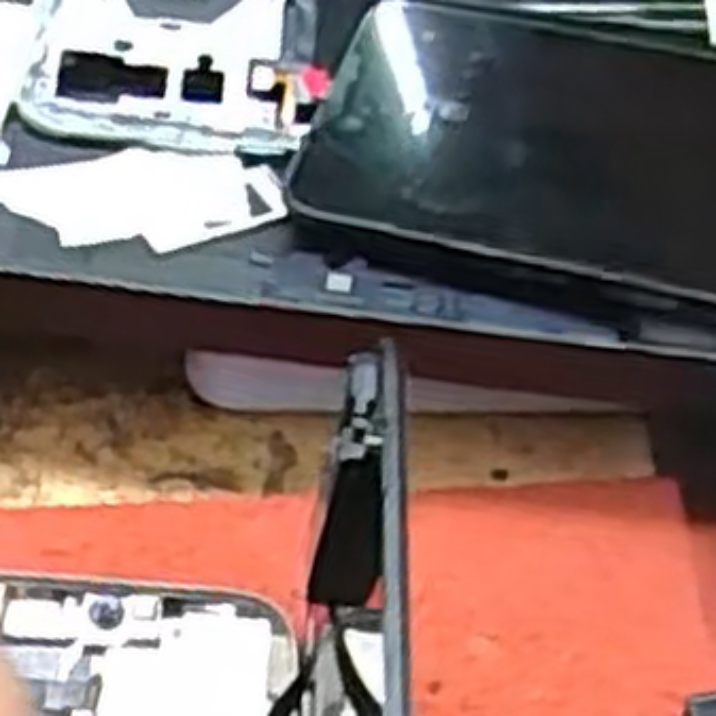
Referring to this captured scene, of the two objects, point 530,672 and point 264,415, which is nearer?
point 530,672

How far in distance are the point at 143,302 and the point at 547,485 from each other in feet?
0.272

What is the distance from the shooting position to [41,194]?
29.1 centimetres

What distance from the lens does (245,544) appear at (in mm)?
270

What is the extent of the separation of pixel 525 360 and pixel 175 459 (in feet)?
0.228

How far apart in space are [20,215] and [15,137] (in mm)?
21

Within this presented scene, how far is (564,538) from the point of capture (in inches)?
11.06

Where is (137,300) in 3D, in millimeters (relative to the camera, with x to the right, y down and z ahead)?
(-37, -10, 260)

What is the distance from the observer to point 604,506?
0.286 m

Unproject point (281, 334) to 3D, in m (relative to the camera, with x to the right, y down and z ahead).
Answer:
(-0.013, -0.004, 0.265)

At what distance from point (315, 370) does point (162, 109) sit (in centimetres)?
6.7

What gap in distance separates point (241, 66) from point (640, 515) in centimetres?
11.7

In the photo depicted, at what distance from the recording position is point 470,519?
0.925 feet

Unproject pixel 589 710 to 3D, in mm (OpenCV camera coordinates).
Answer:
(37, 57, 261)

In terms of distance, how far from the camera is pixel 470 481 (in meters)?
0.290

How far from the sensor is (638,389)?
26.9 cm

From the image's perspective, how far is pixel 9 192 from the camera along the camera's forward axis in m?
0.290

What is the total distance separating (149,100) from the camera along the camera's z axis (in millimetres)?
305
